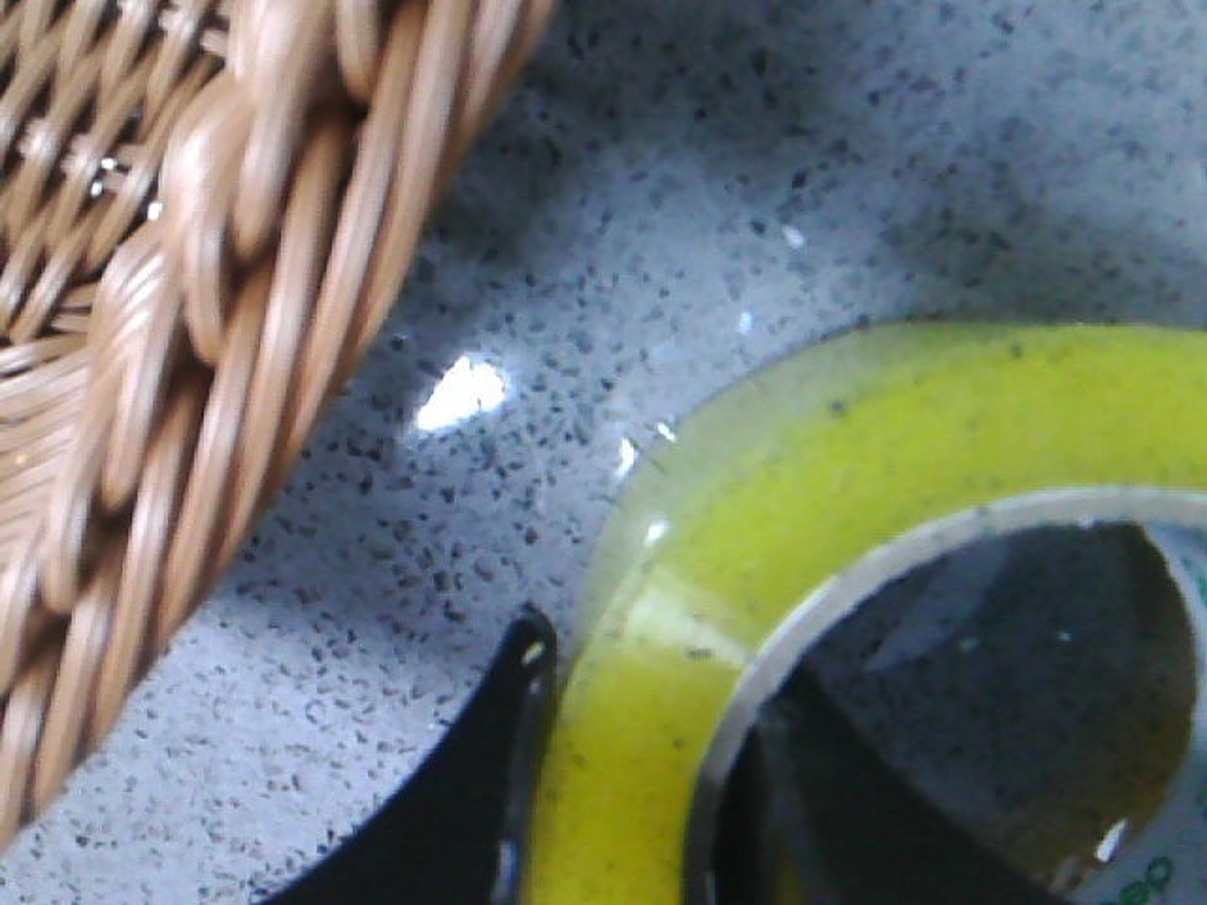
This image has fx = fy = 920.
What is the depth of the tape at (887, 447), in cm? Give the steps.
Physical span: about 6.7 cm
Opposite edges: (542, 775), (1139, 327)
Span in the image = sqrt((1139 - 542)^2 + (775 - 327)^2) = 746 px
Distance from the camera = focal length * physical span / span in the image = 920 * 6.7 / 746 = 8.3 cm
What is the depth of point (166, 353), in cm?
7.2
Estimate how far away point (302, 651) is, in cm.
14.6
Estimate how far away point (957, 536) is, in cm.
8.0
